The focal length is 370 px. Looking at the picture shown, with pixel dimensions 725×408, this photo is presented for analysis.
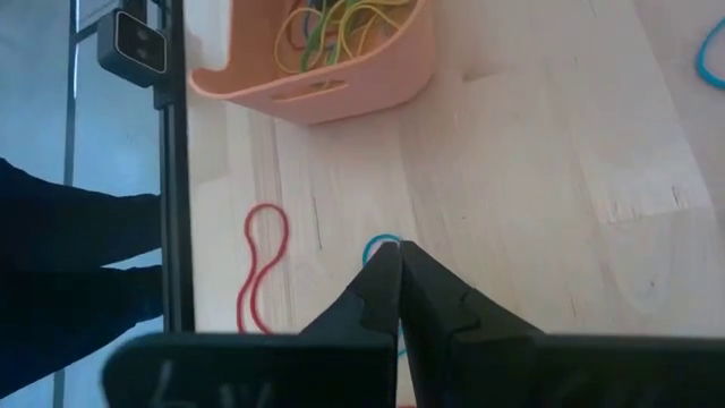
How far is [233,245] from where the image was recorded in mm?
278

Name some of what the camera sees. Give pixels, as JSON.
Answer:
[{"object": "blue band", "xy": [380, 239]}]

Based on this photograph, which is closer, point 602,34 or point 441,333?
point 441,333

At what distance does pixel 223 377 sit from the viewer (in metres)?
0.034

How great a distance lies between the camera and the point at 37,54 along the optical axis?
1.960 metres

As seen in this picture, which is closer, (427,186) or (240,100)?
(240,100)

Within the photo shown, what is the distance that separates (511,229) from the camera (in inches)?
8.00

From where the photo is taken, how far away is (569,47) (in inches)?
8.17

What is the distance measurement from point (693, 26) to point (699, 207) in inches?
3.67

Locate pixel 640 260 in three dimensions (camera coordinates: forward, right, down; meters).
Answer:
(0.178, 0.137, 0.028)

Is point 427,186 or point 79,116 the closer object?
point 427,186

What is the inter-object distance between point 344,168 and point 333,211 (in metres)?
0.030

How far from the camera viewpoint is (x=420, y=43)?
182 millimetres

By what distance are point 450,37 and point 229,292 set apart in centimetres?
23.5

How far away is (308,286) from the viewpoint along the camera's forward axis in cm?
24.7

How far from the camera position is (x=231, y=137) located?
0.975 feet

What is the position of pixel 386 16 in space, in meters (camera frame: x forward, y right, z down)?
(0.246, 0.017, -0.125)

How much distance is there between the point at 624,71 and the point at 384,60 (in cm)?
13.2
